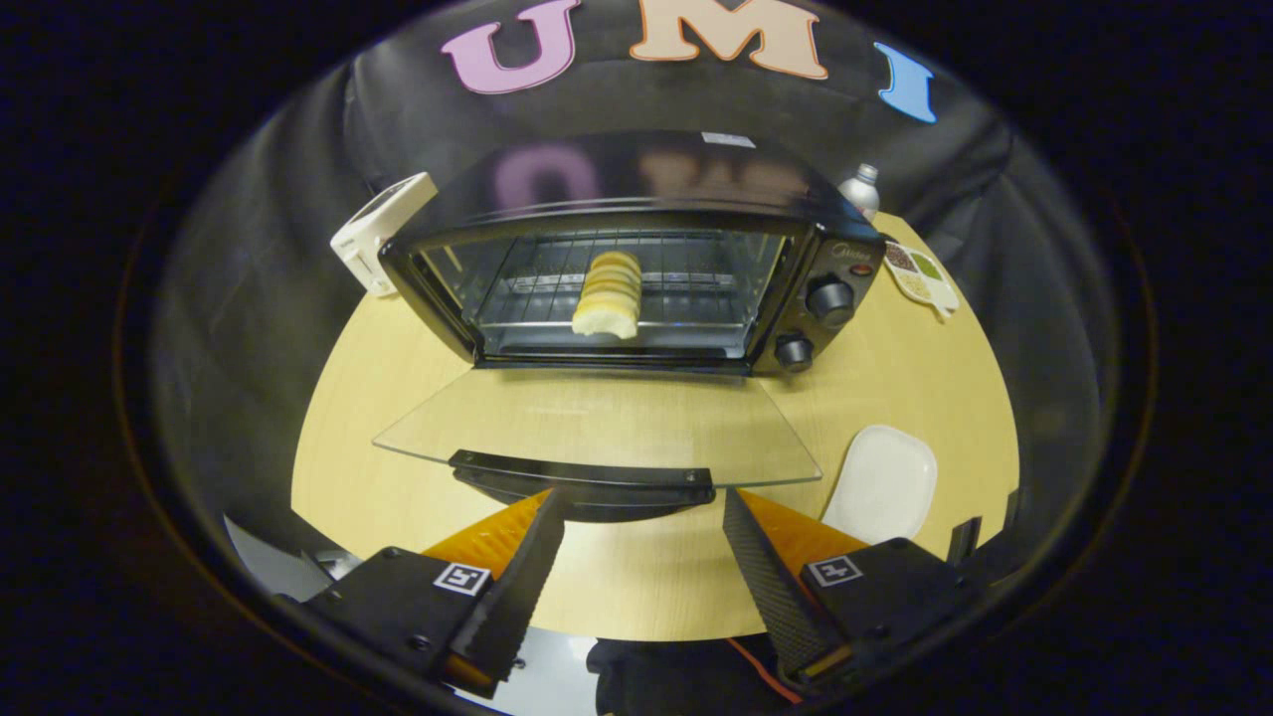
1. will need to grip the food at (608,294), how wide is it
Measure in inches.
Approximately 1.8 inches.
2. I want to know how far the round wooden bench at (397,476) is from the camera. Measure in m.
Roughly 0.261 metres from the viewpoint.
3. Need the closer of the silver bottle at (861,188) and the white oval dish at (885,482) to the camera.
It looks like the white oval dish is nearer.
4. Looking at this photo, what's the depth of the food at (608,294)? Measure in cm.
Around 23.9 centimetres.
